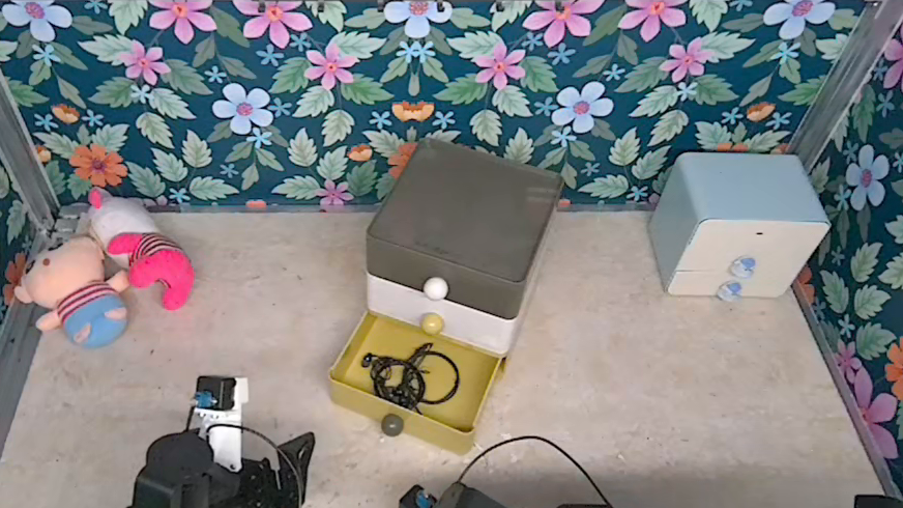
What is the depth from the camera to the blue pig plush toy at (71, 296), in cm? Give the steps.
Opposite edges: (35, 326), (107, 265)
Physical size ≈ 12.5 cm
Size in the image = √((107 − 35)² + (326 − 265)²) = 94 px
Focal length ≈ 760 px
Depth = focal length × physical size / size in the image = 760 × 12.5 / 94 = 101.1 cm
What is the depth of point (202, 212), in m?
1.251
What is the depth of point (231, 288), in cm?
113.5
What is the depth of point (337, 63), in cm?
106.0
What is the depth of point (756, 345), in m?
1.071
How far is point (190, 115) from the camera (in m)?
1.124
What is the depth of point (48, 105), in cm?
111.2
